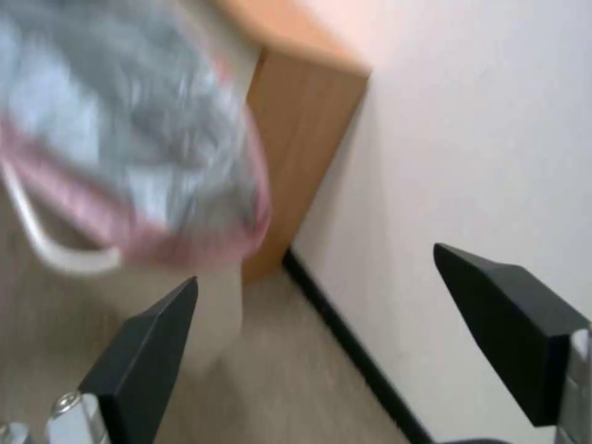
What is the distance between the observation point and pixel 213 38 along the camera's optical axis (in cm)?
41.0

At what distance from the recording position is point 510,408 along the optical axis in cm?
55.8

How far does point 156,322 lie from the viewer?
96 mm

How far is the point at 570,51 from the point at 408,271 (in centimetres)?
36.7

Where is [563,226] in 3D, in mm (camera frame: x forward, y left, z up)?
(471, -420, -2)

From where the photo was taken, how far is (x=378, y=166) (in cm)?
63.3

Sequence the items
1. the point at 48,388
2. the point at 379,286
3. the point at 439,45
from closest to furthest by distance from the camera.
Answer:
the point at 48,388, the point at 439,45, the point at 379,286

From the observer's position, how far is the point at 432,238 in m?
0.592

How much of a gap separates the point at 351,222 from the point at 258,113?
34.7 cm

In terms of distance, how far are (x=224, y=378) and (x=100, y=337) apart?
21.9cm

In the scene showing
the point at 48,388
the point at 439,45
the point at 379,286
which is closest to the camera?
the point at 48,388

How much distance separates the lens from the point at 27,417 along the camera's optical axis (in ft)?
1.322

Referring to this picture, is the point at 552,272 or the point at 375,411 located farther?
the point at 375,411

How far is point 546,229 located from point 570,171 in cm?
7.4

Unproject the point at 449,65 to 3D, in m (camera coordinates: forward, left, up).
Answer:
(0.529, -0.270, 0.212)

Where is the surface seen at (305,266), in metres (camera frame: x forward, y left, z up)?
(0.795, -0.022, -0.083)

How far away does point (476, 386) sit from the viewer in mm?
588

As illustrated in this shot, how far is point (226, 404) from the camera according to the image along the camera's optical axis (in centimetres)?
55.4

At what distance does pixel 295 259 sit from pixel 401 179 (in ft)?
1.065

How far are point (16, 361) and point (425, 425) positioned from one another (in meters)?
0.752

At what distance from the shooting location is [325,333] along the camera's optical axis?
2.511 ft

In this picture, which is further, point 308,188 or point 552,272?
point 308,188
